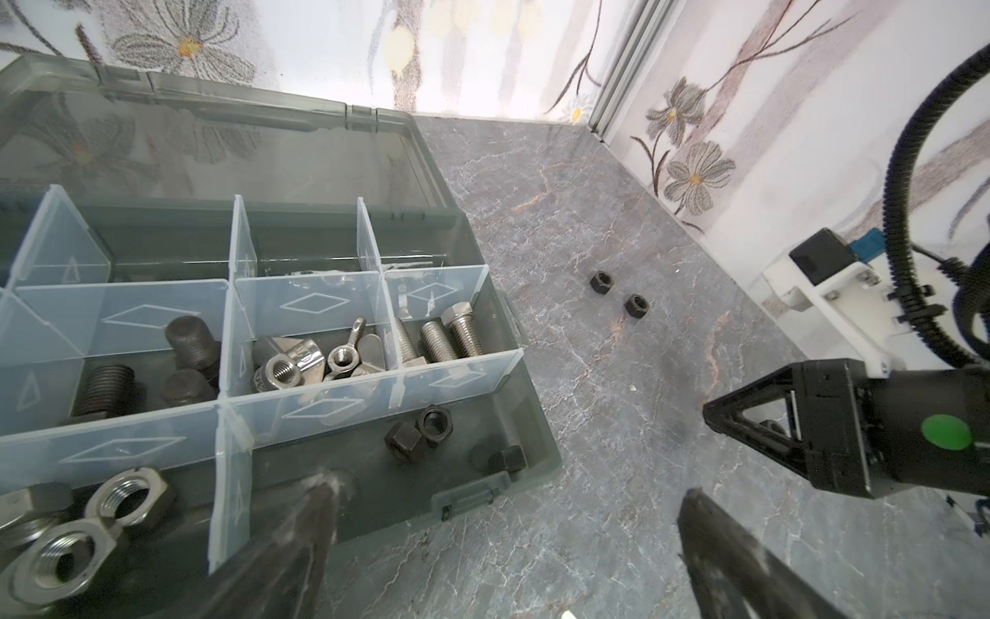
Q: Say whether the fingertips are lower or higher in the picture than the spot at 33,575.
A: higher
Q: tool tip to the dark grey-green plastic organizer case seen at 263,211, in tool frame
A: 15.2 centimetres to the left, 3.9 centimetres up, 16.1 centimetres forward
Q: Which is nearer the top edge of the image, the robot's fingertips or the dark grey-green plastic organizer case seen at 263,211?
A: the dark grey-green plastic organizer case seen at 263,211
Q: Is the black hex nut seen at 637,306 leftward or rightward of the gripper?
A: right
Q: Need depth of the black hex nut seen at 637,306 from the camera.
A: around 34.8 centimetres
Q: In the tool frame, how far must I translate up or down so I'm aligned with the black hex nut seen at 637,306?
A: 6.9 centimetres down
